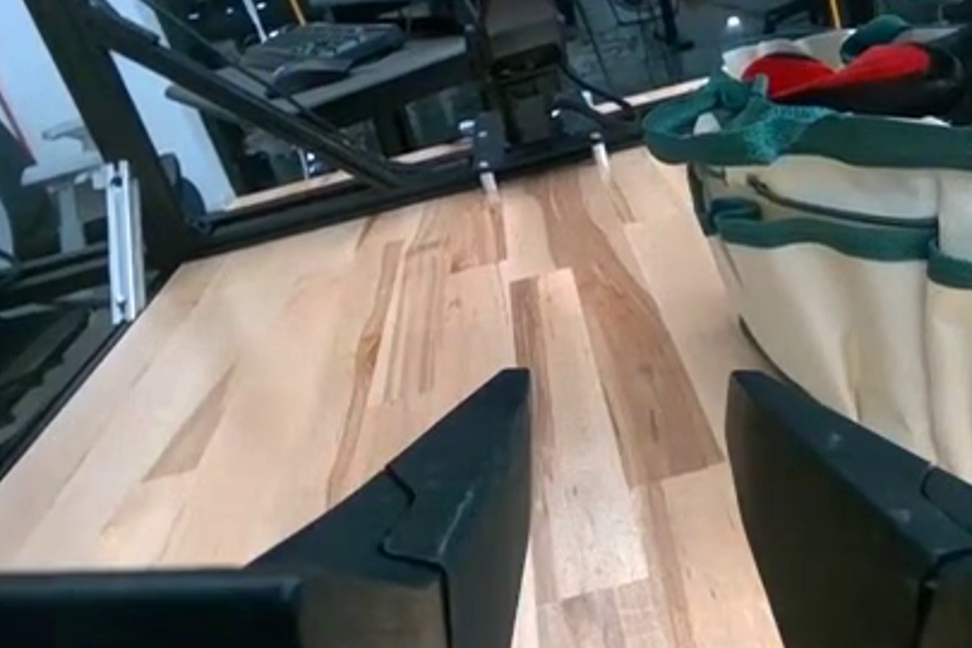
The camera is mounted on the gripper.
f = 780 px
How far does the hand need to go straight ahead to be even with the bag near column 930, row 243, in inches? 5.2
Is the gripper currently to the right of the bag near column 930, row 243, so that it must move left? no
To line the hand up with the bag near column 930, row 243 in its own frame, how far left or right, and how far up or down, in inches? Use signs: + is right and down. [4.0, 0.9]
